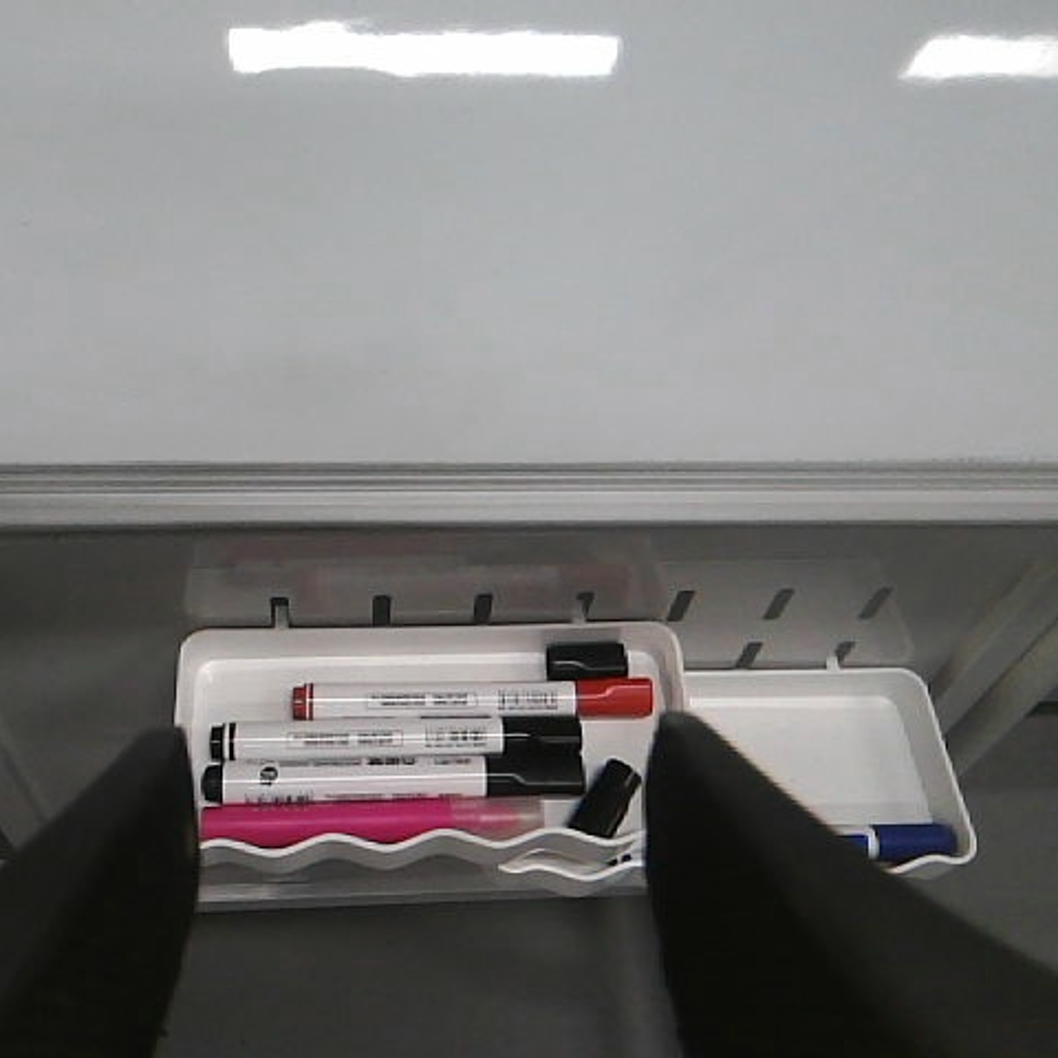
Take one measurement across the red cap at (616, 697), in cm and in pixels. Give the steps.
Physical size ≈ 3.0 cm
Endpoints: (579, 700), (654, 696)
Apparent size = sqrt((654 - 579)^2 + (700 - 696)^2) = 75 px
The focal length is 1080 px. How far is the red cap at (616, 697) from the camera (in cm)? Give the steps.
Depth = focal length * physical size / apparent size = 1080 * 3.0 / 75 = 43.2 cm
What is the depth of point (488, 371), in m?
0.293
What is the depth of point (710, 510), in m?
0.309
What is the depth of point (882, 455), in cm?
31.1
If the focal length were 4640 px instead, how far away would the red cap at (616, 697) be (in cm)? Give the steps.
Depth = focal length * physical size / apparent size = 4640 * 3.0 / 75 = 185.6 cm
